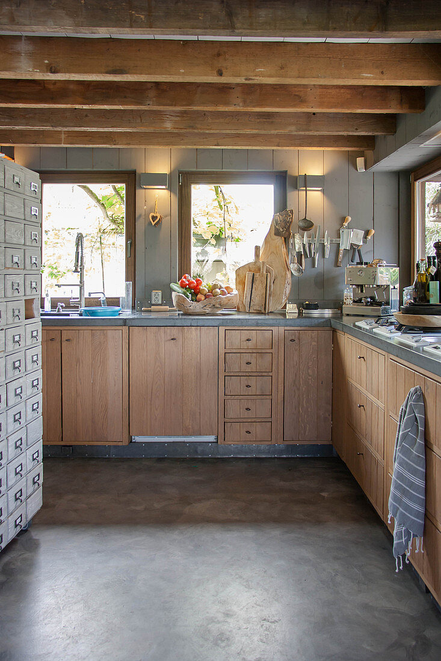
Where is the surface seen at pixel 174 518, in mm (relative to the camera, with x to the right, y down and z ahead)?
(-231, 953, 2545)

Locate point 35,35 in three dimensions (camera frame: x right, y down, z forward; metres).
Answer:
(-0.92, -1.48, 2.52)

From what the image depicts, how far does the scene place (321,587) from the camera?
1934 millimetres

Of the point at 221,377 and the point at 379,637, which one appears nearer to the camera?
the point at 379,637

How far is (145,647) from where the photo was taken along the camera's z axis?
1.59 meters

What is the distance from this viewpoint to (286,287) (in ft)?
13.0

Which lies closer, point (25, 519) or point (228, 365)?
point (25, 519)

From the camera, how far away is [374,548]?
88.2 inches

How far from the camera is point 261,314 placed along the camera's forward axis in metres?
3.79

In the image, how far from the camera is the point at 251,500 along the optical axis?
109 inches

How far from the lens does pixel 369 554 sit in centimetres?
219

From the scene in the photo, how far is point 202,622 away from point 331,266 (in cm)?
299

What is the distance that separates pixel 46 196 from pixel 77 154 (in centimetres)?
44

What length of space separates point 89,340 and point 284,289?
1.54 m

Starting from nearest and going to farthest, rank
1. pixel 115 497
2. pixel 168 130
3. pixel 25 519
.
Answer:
pixel 25 519 → pixel 115 497 → pixel 168 130

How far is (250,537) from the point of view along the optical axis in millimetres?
2346

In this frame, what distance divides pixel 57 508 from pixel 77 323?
1242 millimetres

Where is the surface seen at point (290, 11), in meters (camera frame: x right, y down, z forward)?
(0.31, -1.41, 2.22)

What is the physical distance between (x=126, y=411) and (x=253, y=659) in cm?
211

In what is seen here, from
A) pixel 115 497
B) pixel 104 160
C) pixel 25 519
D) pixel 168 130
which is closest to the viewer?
pixel 25 519

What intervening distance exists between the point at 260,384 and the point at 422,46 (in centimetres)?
217

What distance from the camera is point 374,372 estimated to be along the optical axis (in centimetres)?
247

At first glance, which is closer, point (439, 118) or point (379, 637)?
point (379, 637)
